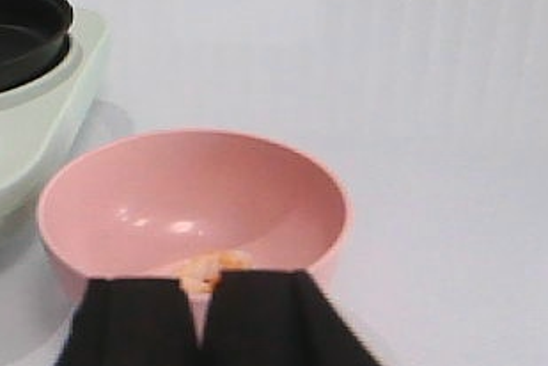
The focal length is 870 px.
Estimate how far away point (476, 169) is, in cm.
51.2
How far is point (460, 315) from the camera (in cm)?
39.4
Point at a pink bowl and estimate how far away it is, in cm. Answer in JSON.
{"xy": [155, 201], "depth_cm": 42.1}
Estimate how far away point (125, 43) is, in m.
0.695
